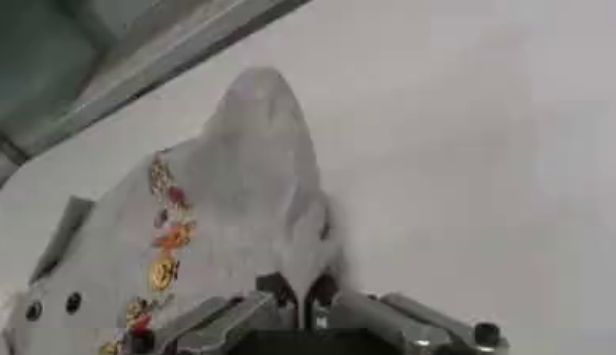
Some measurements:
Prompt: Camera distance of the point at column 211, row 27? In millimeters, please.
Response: 931 mm

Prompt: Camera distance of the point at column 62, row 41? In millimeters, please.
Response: 1284 mm

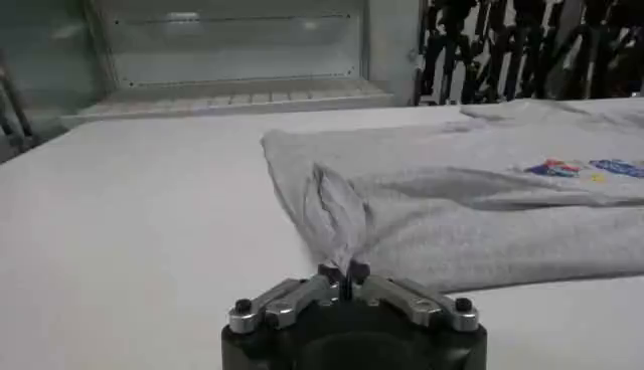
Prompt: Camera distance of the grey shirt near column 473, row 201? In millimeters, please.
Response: 306 mm

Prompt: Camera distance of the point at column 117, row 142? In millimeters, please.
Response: 479 mm

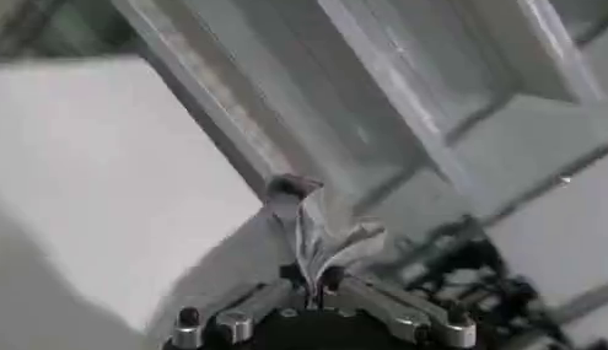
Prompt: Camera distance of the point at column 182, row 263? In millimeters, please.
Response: 416 mm

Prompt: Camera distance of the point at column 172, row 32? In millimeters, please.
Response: 1006 mm

